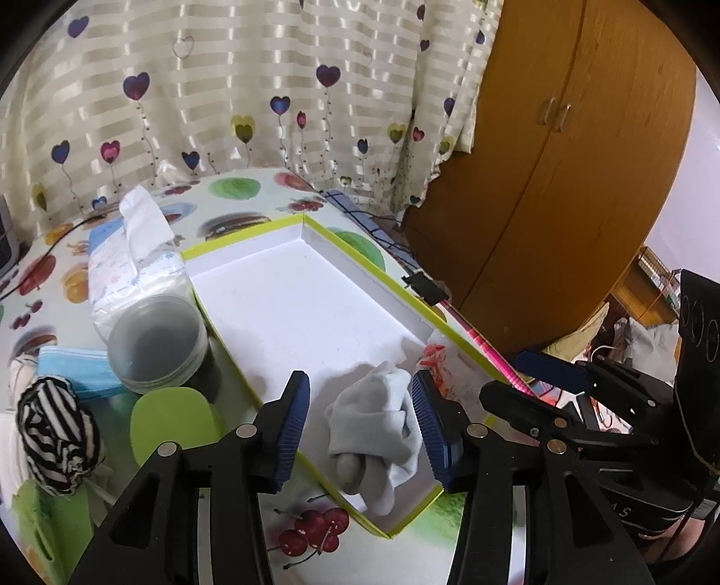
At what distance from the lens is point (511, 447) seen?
0.070m

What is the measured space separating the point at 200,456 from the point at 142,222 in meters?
0.191

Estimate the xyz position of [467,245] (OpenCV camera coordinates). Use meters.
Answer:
(0.383, -0.216, 0.918)

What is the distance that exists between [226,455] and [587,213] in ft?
2.910

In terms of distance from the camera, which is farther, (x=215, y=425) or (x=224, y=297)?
(x=224, y=297)

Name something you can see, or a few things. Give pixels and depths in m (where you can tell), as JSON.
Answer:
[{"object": "black-and-white striped sock roll", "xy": [56, 434]}, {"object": "round clear-lidded jar", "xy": [155, 340]}, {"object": "blue face mask", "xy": [68, 365]}, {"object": "tissue pack", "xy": [135, 270], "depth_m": 0.146}, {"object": "green lid", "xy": [173, 419], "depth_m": 0.102}]

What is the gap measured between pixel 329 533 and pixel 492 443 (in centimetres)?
12.7

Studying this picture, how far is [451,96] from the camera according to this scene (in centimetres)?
62.0

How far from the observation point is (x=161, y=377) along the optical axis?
0.376 ft

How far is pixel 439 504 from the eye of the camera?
5.87 inches

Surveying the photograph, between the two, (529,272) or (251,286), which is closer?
(251,286)

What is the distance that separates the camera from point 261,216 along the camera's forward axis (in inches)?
13.56

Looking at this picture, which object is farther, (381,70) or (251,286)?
(381,70)

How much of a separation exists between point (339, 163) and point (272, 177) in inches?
14.17

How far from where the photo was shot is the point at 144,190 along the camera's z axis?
0.640 ft

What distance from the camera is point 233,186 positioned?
0.396 m

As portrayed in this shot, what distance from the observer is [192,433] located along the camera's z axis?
0.331 feet

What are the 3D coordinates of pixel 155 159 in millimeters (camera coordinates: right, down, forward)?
(-442, -317, 416)
